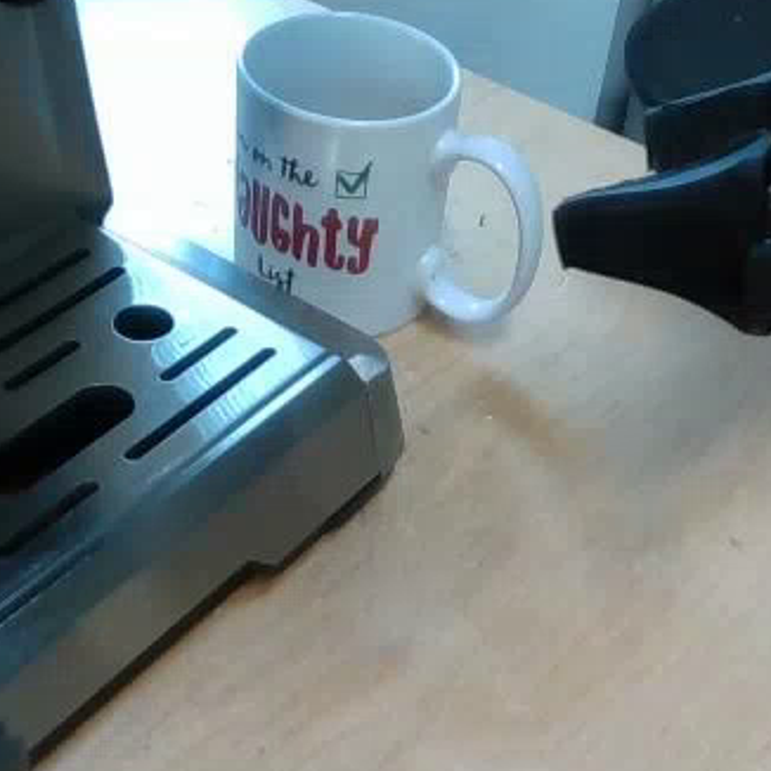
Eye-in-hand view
The white mug width? Roughly is fine.

About 11 cm

